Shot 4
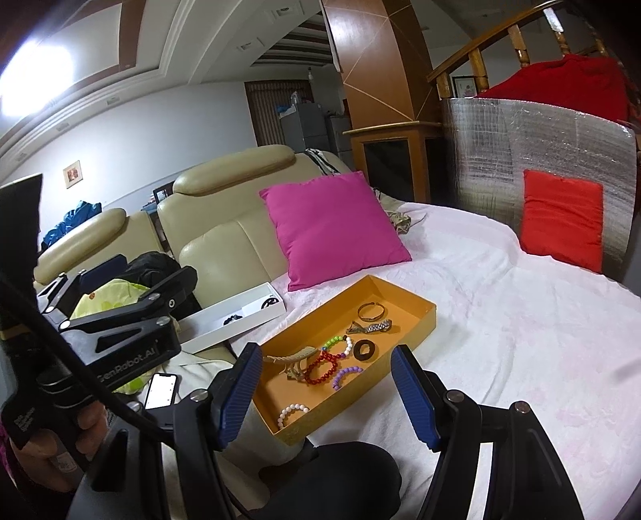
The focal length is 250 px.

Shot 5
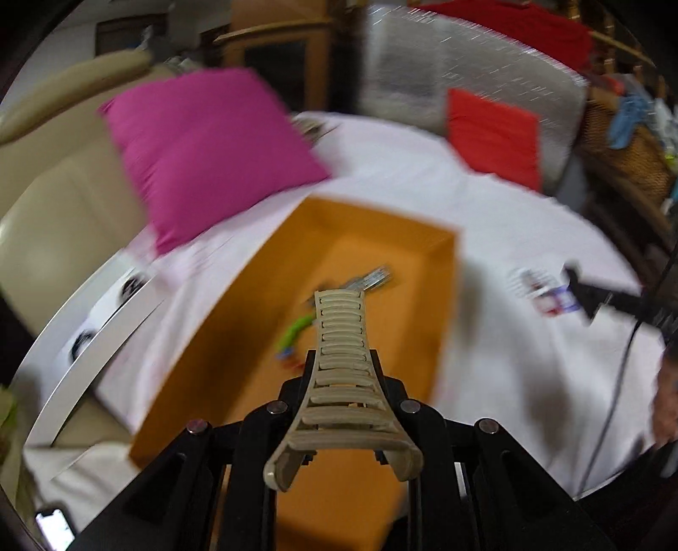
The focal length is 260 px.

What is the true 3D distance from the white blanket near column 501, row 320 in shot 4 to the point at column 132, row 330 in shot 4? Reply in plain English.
roughly 0.586 metres
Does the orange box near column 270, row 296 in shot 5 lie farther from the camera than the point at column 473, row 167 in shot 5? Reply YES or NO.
NO
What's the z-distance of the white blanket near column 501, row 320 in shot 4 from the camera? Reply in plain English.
Looks like 0.429 metres.
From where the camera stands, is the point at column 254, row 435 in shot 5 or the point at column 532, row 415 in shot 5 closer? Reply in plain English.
The point at column 254, row 435 in shot 5, by the look of it.
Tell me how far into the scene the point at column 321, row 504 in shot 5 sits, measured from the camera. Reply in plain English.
The camera is 0.163 metres from the point at column 321, row 504 in shot 5.
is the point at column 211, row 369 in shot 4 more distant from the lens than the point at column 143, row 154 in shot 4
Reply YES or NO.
NO
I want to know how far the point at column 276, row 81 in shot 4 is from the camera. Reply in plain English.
3.713 metres or so.
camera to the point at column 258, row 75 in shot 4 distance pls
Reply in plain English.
It's 3.349 metres away.
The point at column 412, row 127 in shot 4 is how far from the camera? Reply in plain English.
About 0.870 metres from the camera.
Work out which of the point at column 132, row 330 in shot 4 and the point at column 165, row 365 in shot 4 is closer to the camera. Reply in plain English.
The closer one is the point at column 132, row 330 in shot 4.
